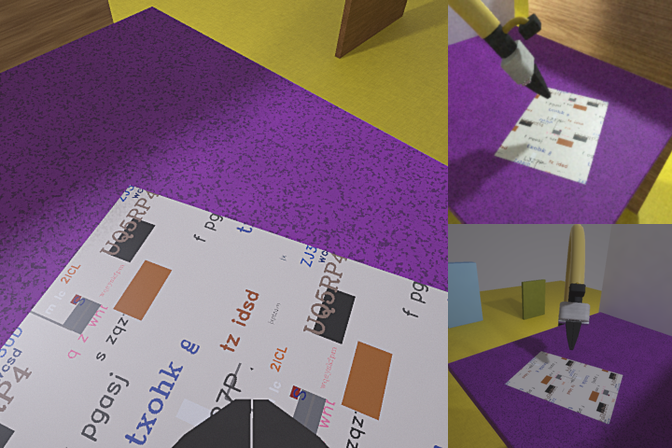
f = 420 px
In the comparison between the spot at (190, 109) and the spot at (238, 320), the closer to the camera is the spot at (238, 320).
The depth of the spot at (43, 111) is 385 millimetres.
distance from the spot at (68, 245) to the spot at (190, 109) is roughly 165 millimetres
The spot at (182, 12) sits 2355 millimetres from the camera.
The camera sees the spot at (5, 195) at a depth of 325 millimetres.
The vector from the spot at (5, 195) to the spot at (430, 13) has a length of 2643 millimetres.
